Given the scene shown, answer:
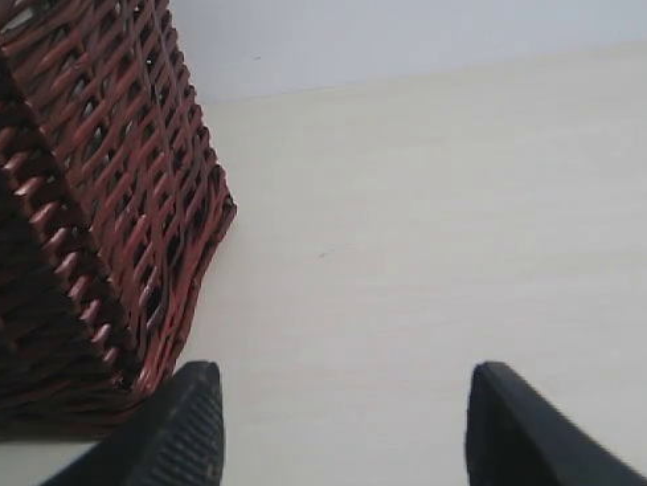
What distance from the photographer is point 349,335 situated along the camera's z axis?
1.273ft

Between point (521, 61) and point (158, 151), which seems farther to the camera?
point (521, 61)

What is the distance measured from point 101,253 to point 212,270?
148 mm

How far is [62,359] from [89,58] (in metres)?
0.149

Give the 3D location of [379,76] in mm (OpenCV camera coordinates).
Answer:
(60, -179, 695)

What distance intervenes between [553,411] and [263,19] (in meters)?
0.629

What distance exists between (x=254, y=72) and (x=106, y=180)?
401 millimetres

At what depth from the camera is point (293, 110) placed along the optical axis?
0.667 m

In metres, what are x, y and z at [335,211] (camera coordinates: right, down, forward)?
(0.009, -0.025, 0.501)

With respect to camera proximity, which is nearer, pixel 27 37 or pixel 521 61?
pixel 27 37

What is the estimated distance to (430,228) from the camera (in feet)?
1.511

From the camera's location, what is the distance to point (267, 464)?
326 millimetres

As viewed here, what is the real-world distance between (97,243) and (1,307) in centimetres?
5.3

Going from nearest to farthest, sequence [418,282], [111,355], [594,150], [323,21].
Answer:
[111,355]
[418,282]
[594,150]
[323,21]

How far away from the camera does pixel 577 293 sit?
384mm

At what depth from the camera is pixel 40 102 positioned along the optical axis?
0.919 ft

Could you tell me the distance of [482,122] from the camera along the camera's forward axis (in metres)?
0.577

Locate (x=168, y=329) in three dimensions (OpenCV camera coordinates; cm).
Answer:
(-9.0, 5.0, 38.7)

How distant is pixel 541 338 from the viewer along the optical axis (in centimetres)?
36.0

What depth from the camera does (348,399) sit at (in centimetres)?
34.9

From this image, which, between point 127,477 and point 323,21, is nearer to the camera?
point 127,477

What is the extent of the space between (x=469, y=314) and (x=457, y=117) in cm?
26.3

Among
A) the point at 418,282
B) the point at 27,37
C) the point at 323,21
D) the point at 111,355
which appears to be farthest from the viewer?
the point at 323,21
